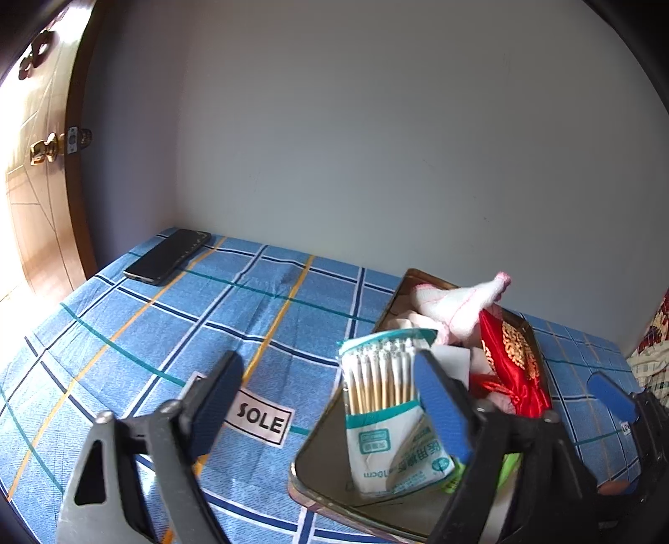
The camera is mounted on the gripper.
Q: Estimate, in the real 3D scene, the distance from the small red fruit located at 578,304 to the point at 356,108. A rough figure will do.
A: There isn't a small red fruit in this view.
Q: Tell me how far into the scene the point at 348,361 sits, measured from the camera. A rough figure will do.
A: It's 146 millimetres away.
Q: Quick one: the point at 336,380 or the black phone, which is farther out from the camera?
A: The black phone is further away.
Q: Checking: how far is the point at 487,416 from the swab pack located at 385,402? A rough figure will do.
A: It's about 74 millimetres.
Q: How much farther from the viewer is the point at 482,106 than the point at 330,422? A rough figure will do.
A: Approximately 97 millimetres.
